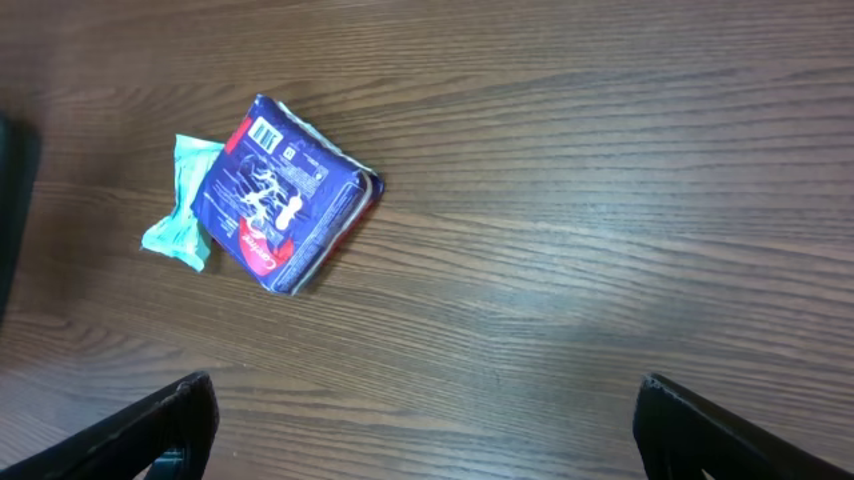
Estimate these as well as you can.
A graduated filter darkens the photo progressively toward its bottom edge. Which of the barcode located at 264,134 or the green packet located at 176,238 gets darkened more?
the green packet
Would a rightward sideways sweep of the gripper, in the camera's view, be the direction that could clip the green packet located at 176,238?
no
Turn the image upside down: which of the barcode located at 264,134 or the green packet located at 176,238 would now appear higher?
the green packet
